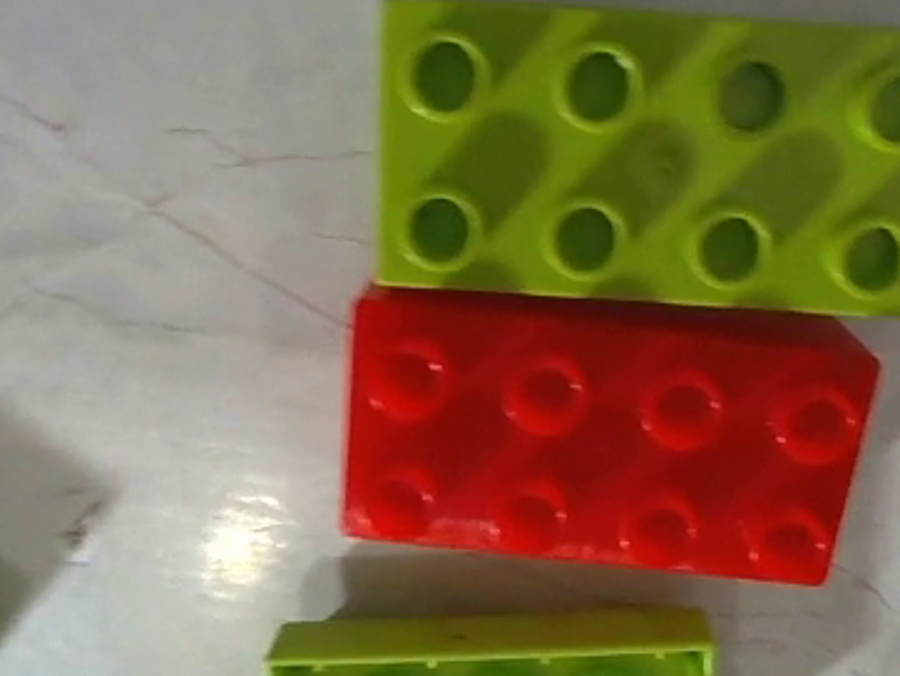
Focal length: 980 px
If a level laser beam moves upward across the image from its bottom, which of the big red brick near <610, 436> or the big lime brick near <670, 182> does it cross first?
The big red brick

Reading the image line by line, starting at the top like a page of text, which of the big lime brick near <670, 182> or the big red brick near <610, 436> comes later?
The big red brick

